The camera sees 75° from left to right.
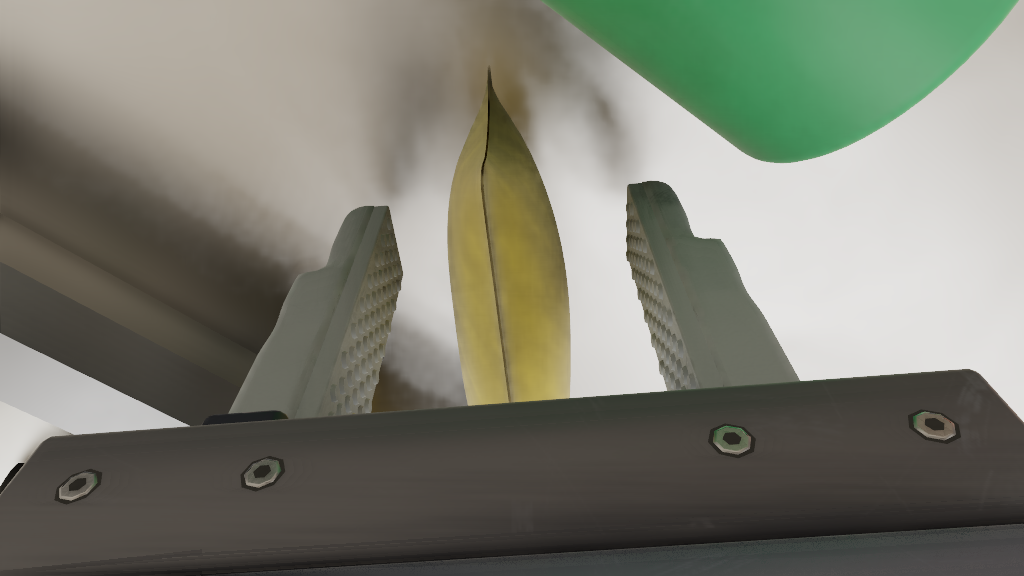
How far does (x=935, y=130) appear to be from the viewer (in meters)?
0.169

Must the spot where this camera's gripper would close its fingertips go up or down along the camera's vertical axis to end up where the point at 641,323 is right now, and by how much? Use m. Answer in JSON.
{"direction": "down", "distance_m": 0.025}

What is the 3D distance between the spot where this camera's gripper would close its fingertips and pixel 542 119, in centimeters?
2.9

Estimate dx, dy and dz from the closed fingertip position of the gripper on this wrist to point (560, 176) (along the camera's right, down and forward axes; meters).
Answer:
(0.013, -0.015, 0.012)

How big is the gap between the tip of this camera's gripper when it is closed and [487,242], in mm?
49

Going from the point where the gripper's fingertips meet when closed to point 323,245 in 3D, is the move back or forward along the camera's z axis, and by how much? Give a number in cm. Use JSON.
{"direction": "forward", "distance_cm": 2.3}

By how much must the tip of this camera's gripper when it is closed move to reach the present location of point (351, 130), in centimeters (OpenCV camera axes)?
(-4.0, -2.6, 0.5)

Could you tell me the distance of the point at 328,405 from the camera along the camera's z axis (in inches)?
4.12

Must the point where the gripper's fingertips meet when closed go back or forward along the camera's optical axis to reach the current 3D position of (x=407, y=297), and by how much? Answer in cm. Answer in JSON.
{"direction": "forward", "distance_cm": 3.3}

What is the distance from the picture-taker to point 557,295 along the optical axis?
0.454ft

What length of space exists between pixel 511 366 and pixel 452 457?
5.7cm

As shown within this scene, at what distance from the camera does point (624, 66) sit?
0.160m

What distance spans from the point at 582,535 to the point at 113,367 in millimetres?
135

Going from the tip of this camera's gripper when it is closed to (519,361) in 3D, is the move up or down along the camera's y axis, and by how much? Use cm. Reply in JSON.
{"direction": "down", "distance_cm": 2.9}

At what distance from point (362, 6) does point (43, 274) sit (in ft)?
0.364

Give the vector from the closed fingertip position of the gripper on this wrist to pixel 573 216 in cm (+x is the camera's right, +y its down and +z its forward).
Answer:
(1.7, -0.5, 1.8)

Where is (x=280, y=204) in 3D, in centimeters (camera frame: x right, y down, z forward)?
(-6.2, -2.2, 17.9)

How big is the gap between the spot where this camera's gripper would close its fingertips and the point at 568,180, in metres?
0.024

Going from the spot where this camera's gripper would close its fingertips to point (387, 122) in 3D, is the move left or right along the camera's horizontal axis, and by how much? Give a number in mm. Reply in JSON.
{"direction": "left", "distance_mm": 31}

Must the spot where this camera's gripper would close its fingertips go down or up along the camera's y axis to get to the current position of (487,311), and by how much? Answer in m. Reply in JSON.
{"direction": "down", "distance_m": 0.019}
